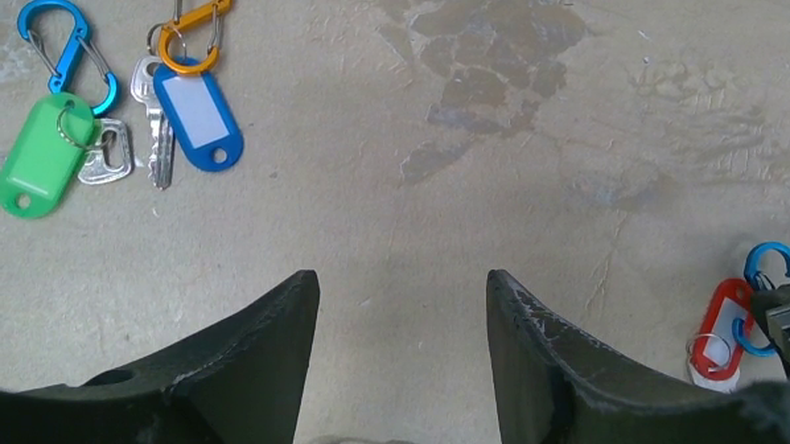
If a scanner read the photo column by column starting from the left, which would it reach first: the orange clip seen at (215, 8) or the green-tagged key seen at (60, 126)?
The green-tagged key
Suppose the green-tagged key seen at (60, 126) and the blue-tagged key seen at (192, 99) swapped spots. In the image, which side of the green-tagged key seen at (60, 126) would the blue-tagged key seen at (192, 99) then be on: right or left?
Left
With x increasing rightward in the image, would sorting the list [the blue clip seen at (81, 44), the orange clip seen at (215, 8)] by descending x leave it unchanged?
No
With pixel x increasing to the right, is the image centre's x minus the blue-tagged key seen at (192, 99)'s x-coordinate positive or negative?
Positive
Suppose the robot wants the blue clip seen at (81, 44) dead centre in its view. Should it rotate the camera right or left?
Left
